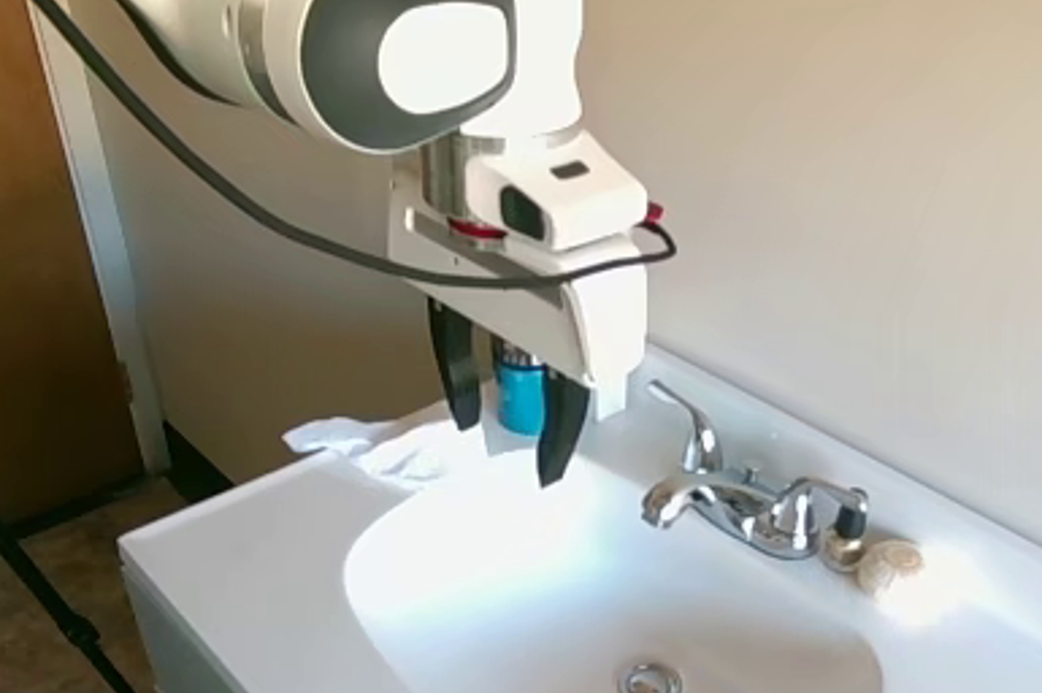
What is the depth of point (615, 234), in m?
0.546
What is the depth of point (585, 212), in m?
0.528
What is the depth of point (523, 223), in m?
0.538
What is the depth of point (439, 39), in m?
0.456
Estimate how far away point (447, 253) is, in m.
0.628
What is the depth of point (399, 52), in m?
0.446
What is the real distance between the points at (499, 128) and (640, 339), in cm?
13.0
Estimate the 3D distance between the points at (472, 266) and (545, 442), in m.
0.111
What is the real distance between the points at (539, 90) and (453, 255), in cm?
12.6
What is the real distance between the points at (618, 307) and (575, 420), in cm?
10.2
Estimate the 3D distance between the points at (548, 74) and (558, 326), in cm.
12.7
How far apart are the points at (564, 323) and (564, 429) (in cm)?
8.5
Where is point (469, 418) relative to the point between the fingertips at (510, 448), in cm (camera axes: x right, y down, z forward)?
-2.9, -2.0, 1.9
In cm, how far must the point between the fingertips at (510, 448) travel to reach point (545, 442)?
5.9
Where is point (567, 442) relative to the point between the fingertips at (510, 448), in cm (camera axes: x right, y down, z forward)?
3.9, -0.3, -4.7
